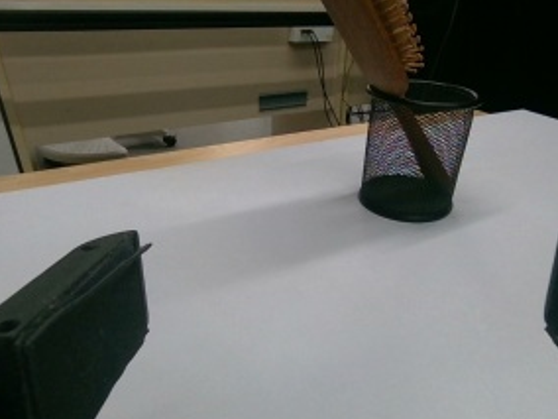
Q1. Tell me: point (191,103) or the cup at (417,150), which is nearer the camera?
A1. the cup at (417,150)

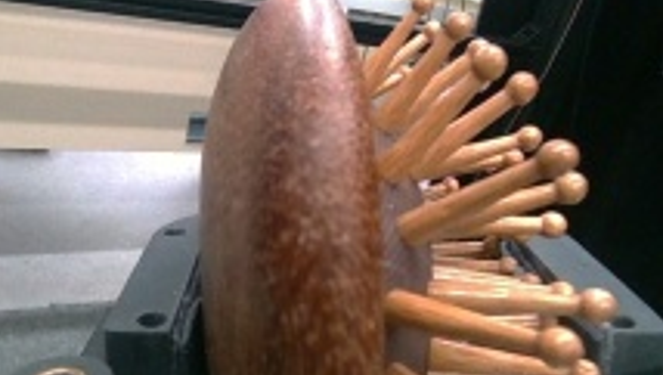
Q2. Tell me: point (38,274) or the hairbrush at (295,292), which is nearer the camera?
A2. the hairbrush at (295,292)

